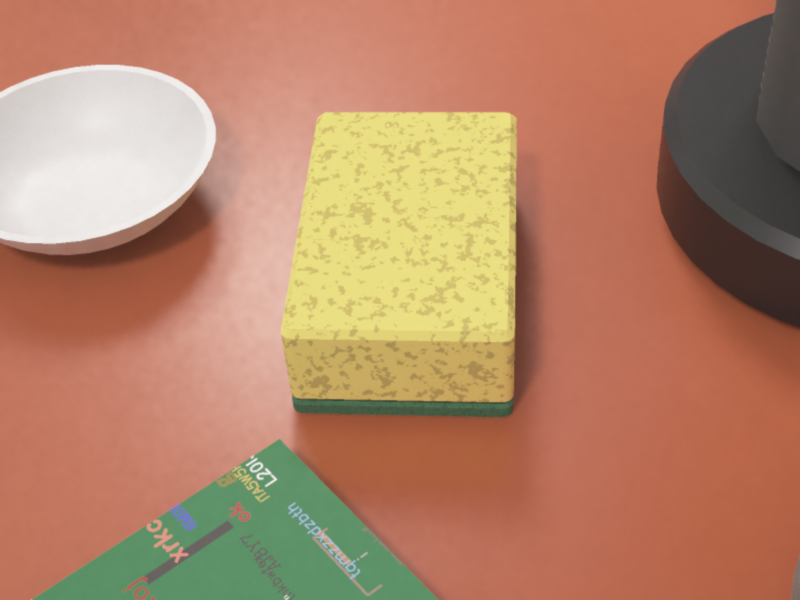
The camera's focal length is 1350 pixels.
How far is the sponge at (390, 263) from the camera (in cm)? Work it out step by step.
Physical span ≈ 6.5 cm
Endpoints: (292, 263), (514, 265)
Span in pixels = √((514 - 292)² + (265 - 263)²) = 222 px
Distance from the camera = focal length · physical span / span in pixels = 1350 · 6.5 / 222 = 39.5 cm
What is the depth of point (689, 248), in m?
0.433
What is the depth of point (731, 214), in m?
0.407
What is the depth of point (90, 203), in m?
0.469
